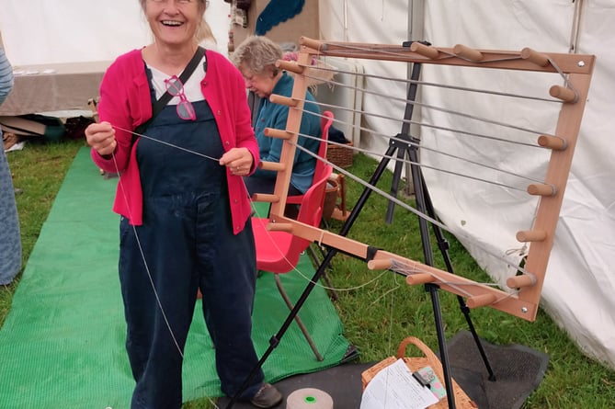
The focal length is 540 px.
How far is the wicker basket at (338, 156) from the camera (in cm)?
470.7
